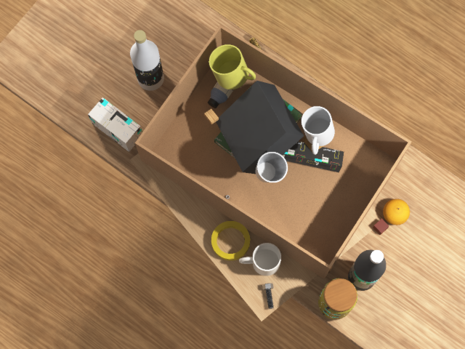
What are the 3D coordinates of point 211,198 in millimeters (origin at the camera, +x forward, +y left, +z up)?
(2535, 57, -62)

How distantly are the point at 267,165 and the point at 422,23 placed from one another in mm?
1516

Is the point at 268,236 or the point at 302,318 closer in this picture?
the point at 268,236

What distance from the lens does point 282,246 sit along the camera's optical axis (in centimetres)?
251.8

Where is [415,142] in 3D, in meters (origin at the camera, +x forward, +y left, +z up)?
(3.641, -0.696, 0.120)

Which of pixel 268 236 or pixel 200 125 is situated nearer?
pixel 268 236

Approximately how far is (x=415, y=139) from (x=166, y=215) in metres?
0.986

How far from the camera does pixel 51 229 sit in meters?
3.568

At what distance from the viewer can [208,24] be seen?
2.777 meters

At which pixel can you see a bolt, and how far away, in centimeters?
(269,294), 255.0 centimeters

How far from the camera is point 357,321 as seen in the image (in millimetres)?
2547

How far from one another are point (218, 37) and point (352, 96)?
3.891ft

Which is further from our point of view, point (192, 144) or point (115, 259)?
point (115, 259)

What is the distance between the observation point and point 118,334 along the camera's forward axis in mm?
3463

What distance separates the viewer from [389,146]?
2607 mm

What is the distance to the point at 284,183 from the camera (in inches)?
104.08

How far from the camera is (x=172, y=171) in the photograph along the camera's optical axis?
2.530m

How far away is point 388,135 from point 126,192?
1348 mm

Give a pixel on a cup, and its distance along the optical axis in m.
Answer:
[271, 167], 2.528 m
